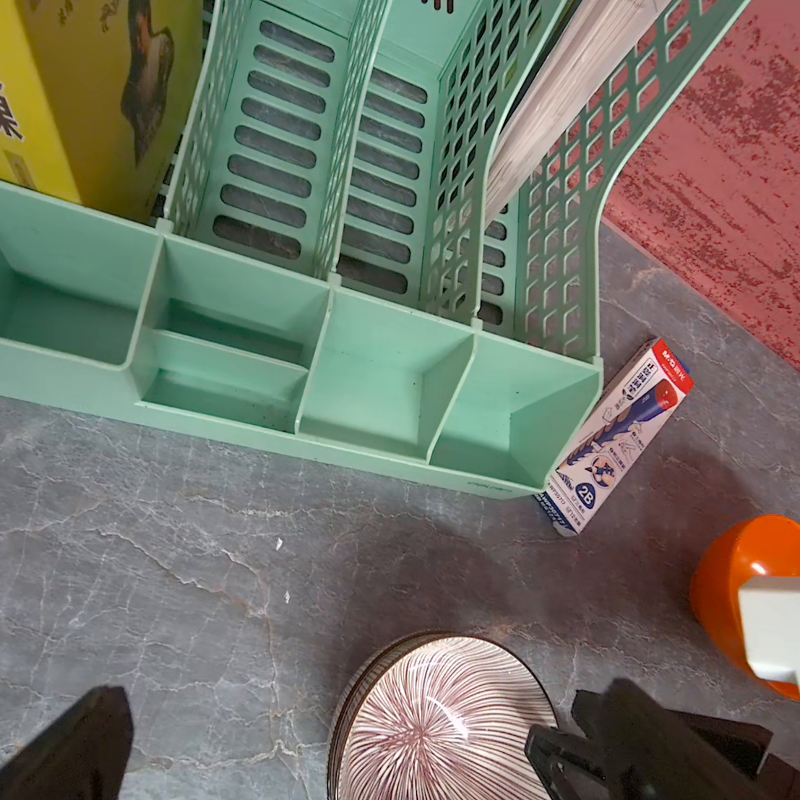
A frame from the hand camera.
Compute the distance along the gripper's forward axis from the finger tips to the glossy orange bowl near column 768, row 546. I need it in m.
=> Something like 0.221 metres.
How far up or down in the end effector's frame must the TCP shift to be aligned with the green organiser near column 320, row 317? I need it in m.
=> Move the gripper 0.024 metres up.
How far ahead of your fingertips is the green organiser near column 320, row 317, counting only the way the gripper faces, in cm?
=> Roughly 18.2 centimetres.
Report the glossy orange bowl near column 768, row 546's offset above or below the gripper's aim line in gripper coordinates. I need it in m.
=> Move the gripper 0.146 metres down.
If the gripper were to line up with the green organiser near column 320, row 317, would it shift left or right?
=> That's left.
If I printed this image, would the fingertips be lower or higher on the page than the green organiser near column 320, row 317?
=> The fingertips are lower in the image.
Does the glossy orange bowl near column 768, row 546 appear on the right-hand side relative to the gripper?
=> Yes.
